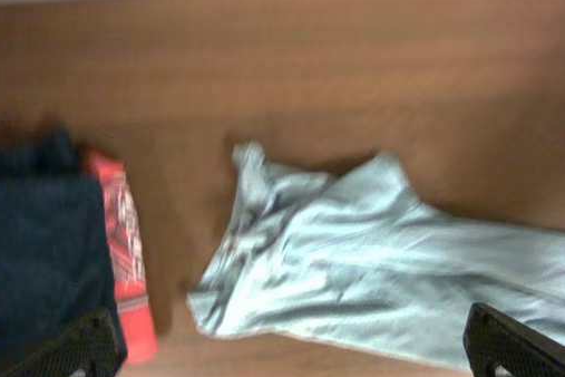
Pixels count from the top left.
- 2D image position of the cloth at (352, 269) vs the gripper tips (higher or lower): Higher.
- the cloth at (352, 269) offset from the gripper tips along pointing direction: 22.2 centimeters.
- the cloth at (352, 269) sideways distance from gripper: Right 6.0 centimeters.
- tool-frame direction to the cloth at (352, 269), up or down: Down.
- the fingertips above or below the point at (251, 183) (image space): Below.
